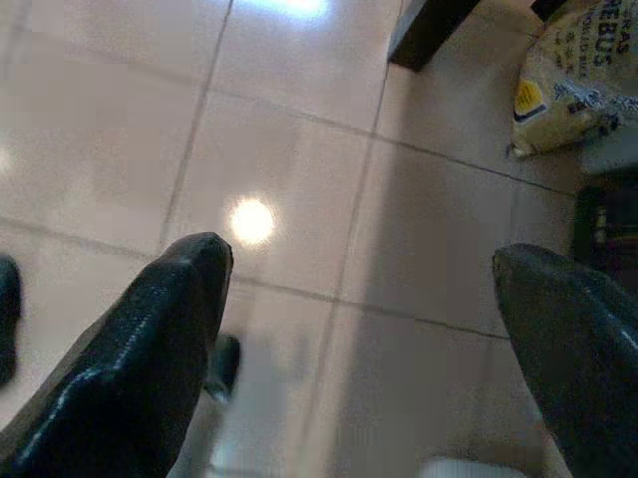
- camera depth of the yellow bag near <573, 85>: 636 millimeters
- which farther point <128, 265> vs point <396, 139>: Point <396, 139>
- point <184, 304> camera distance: 71 millimeters
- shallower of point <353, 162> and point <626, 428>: Point <626, 428>
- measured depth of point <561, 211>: 821 millimeters
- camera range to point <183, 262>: 77 millimeters
